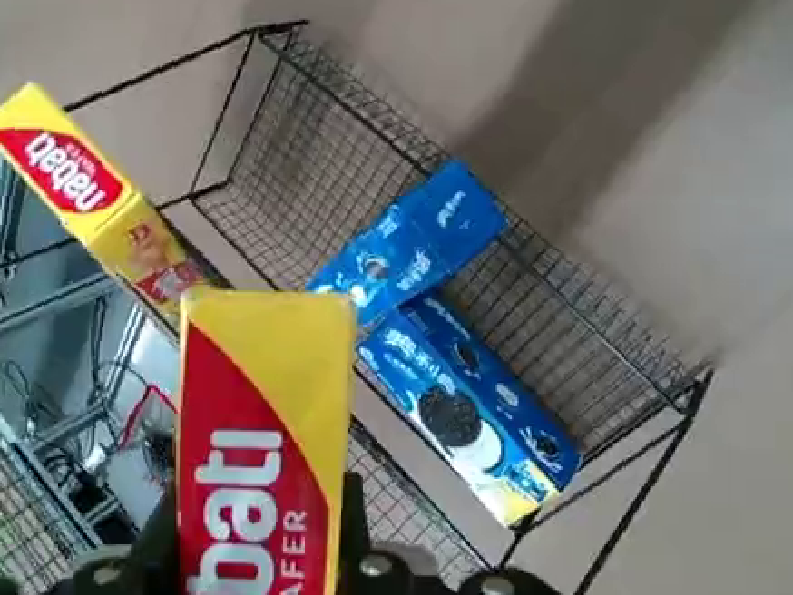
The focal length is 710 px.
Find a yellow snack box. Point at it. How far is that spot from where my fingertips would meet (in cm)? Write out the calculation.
Where the fingertips would meet: at (268, 503), depth: about 15.6 cm
Yellow snack box: at (84, 189), depth: about 34.3 cm
Ahead = object depth - fingertip depth = 34.3 - 15.6 = 18.7 cm
Right of the fingertips: about -10.0 cm
Down from the fingertips: about -8.8 cm
Distance = sqrt(ahead^2 + right^2 + down^2) = sqrt(18.7^2 + (-10.0)^2 + (-8.8)^2) = 23.0 cm
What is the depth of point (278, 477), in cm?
12.5
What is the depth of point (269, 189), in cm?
64.2
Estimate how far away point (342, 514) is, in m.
0.127
